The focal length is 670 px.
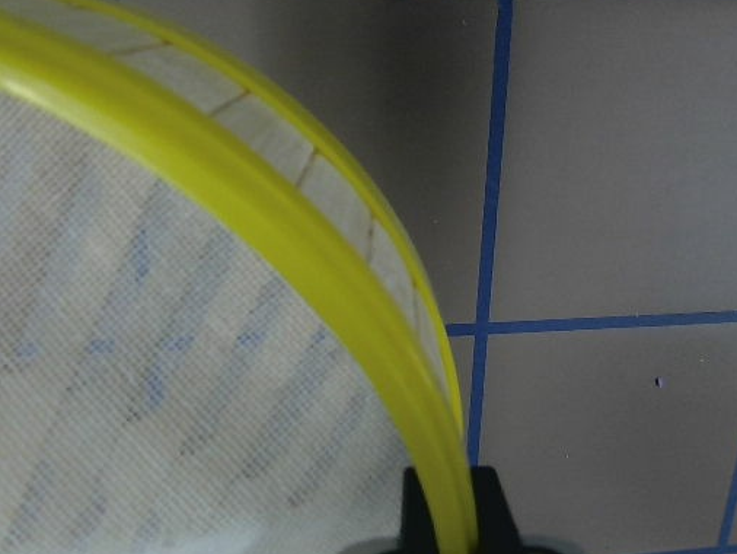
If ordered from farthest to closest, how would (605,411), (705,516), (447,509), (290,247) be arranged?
(705,516)
(605,411)
(447,509)
(290,247)

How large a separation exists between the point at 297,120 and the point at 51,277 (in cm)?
6.4

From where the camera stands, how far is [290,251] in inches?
3.87

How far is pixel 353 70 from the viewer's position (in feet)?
1.38

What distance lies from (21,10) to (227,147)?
37 millimetres

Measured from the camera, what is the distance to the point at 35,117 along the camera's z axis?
5.08 inches

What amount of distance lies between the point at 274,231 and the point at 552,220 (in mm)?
401

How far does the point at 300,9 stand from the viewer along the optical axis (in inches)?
15.92

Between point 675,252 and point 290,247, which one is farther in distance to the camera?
point 675,252

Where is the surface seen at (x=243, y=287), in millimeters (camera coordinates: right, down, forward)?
(-27, 2, 145)

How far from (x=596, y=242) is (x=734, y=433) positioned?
22.8 cm

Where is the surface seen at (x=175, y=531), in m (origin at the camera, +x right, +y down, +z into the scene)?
(-0.048, 0.063, 0.172)

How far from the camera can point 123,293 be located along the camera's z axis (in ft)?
0.49

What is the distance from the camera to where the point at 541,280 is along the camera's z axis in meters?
0.49

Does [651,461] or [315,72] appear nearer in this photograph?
[315,72]

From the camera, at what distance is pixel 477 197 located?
1.507ft

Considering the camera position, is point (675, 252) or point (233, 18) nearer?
point (233, 18)

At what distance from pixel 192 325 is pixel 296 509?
0.05 m

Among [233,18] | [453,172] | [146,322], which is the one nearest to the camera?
[146,322]

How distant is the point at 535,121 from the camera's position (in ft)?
1.45

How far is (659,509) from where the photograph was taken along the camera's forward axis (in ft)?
1.92

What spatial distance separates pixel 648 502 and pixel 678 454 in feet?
0.17

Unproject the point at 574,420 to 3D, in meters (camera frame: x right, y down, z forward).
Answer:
(0.166, 0.116, 0.540)
